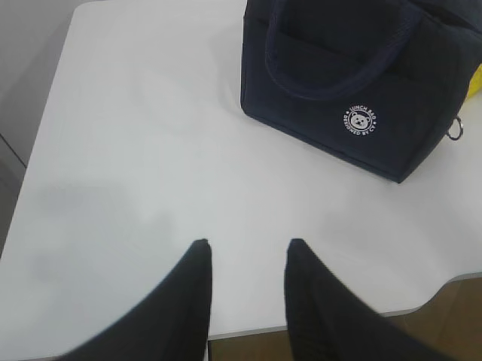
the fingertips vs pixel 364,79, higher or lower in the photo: Lower.
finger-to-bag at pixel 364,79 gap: 11.1 in.
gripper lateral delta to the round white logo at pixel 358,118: Right 4.8 in.
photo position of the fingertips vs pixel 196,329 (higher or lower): Higher.
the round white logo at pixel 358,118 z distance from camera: 15.6 in.
